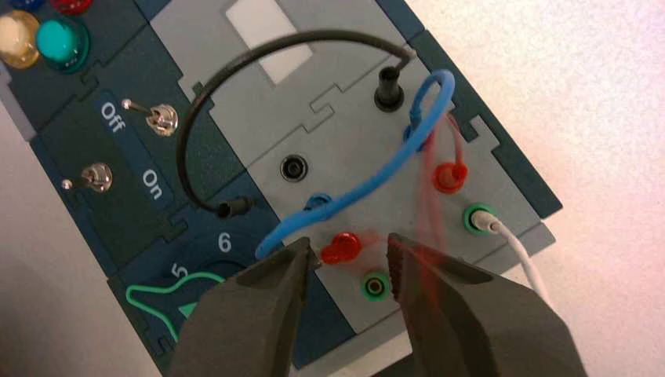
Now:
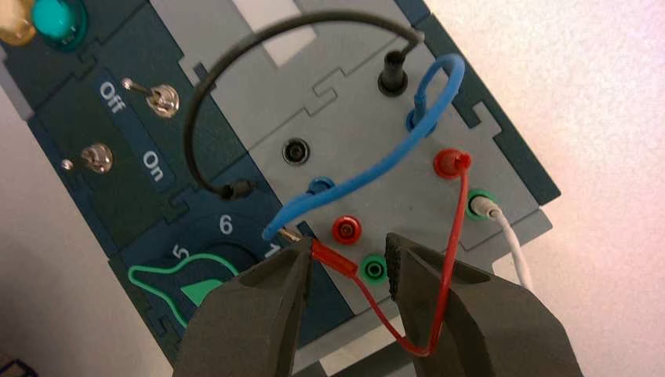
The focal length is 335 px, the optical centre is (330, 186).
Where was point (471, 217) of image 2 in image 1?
[472, 232]
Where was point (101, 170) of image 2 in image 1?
[101, 189]
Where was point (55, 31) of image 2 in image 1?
[58, 55]
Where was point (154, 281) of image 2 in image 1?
[151, 301]
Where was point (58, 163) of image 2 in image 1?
[59, 183]
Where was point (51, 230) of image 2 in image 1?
[52, 249]
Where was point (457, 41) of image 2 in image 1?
[453, 56]
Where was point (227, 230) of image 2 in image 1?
[225, 248]
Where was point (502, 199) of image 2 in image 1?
[502, 213]
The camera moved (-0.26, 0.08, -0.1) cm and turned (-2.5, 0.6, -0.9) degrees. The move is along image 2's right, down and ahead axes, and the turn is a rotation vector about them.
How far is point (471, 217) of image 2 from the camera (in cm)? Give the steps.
Match in image 1: (472, 232)
Lens distortion: small
Without the rotation = (472, 232) rotated by (2.5, -0.6, 0.9) degrees = (467, 219)
Shift in x = 467 − 471 = -4 px, too small to triangulate
Depth ≈ 14.9 cm
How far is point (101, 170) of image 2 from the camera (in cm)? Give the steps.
Match in image 1: (101, 189)
Lens distortion: small
Without the rotation = (101, 189) rotated by (2.5, -0.6, 0.9) degrees = (96, 171)
Shift in x = 96 − 101 = -5 px, too small to triangulate
Depth ≈ 18.7 cm
